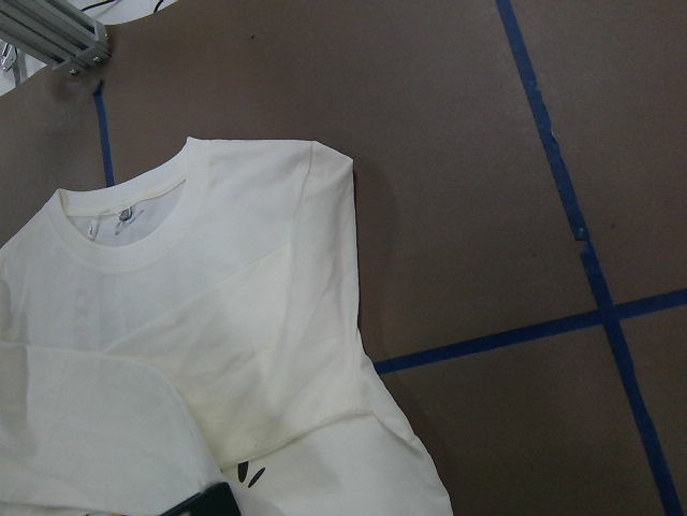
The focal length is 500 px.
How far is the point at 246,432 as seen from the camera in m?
0.409

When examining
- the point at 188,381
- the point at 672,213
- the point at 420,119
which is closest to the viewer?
the point at 672,213

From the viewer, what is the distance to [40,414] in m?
0.490

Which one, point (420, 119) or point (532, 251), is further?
point (420, 119)

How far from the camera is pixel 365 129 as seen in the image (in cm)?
41.6

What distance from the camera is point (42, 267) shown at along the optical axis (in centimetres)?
51.9

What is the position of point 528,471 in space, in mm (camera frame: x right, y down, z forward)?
(125, 147, 338)

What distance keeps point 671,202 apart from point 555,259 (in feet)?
0.269

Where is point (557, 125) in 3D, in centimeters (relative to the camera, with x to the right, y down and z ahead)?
(15.6, -9.6, 36.4)

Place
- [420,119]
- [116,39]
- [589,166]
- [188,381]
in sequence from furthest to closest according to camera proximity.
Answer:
[116,39] > [188,381] > [420,119] > [589,166]

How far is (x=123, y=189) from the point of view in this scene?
1.624 ft

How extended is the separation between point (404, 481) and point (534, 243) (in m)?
0.196

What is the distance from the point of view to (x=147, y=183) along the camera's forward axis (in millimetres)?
487

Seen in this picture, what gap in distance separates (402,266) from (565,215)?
0.123 m

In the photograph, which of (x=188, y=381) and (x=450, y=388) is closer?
(x=450, y=388)

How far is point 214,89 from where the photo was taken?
0.475 m

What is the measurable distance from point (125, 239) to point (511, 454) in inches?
15.41

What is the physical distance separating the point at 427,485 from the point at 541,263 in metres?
0.178

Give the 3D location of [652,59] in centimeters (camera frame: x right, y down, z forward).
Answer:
(21.6, -13.8, 34.8)

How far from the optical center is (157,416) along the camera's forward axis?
443 millimetres

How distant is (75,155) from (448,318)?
42.4cm

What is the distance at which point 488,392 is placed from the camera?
0.354 m

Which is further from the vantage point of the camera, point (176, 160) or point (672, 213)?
point (176, 160)
